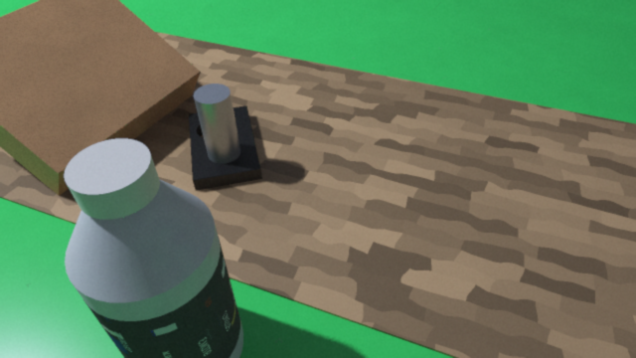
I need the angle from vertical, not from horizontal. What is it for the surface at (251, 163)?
Roughly 90°.
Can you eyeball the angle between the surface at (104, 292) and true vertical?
Roughly 33°.
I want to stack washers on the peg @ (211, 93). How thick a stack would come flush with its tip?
Roughly 5.6 centimeters.
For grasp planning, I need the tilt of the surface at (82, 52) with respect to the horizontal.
Roughly 31°.
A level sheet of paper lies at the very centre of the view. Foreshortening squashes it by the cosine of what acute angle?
Roughly 46°.
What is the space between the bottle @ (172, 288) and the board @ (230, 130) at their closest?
Roughly 9.3 centimeters.
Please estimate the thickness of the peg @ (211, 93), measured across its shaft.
Roughly 2.6 centimeters.
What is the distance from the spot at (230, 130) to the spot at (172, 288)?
Roughly 17.9 centimeters.
